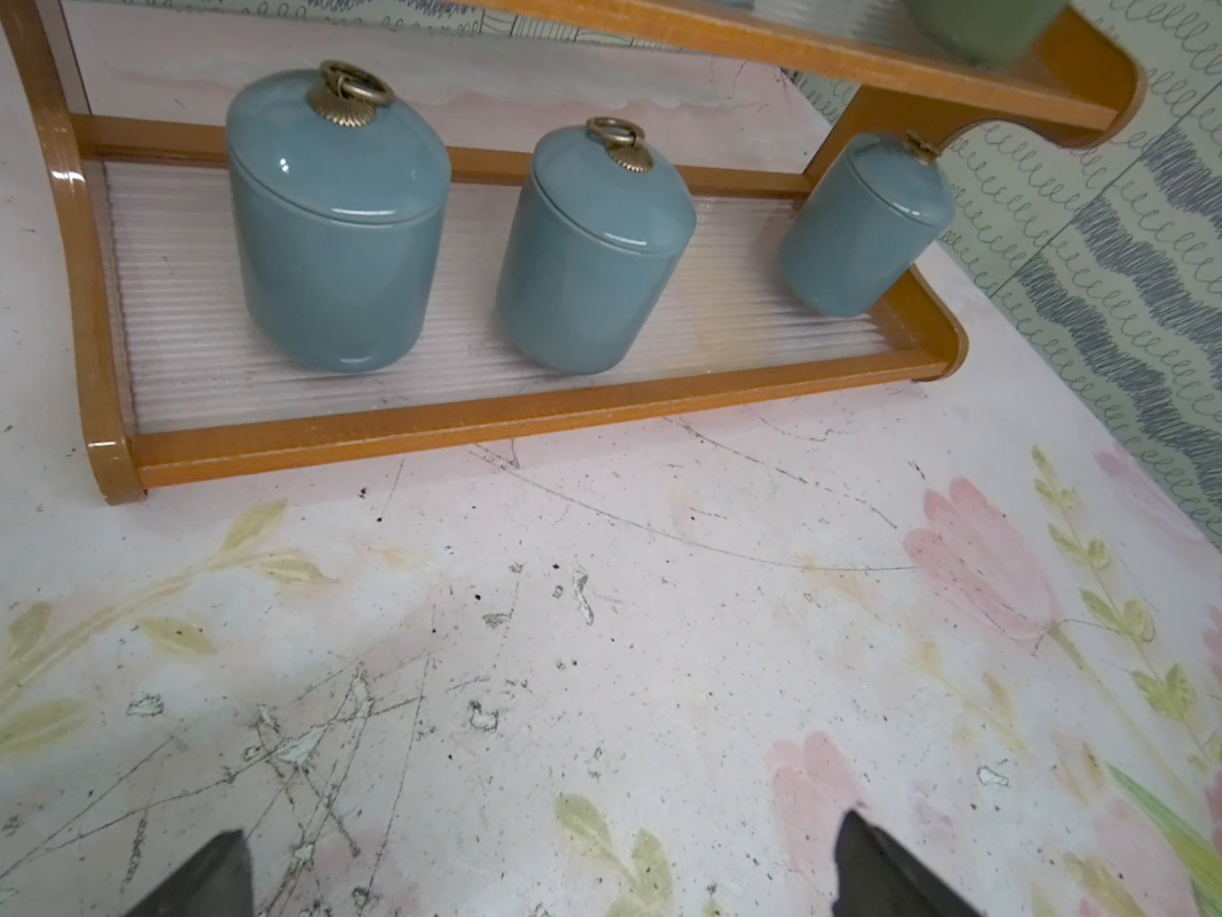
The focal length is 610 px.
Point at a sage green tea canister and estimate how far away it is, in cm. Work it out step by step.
Location: (341, 173)
Endpoints: (237, 228), (445, 206)
Apparent size = sqrt((445 - 237)^2 + (228 - 206)^2) = 209 px
True size ≈ 7.2 cm
Distance = focal length * true size / apparent size = 610 * 7.2 / 209 = 21.0 cm
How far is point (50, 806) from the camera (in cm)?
17.8
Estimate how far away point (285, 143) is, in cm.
19.3
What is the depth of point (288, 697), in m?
0.211
